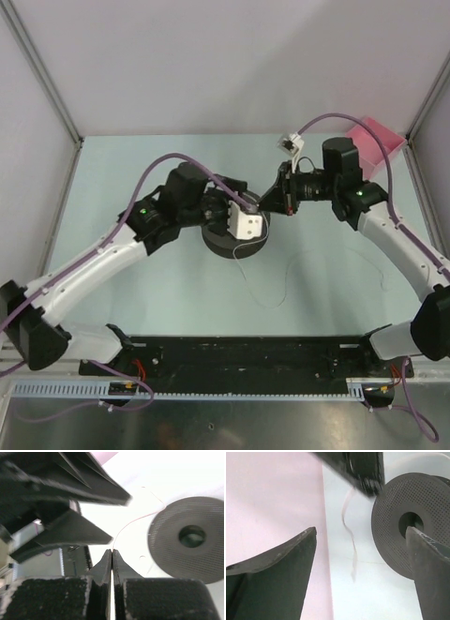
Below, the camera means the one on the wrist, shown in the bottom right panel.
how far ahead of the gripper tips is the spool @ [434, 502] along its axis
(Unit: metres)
roughly 0.128 metres

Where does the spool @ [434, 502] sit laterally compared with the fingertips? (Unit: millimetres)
right 122 millimetres

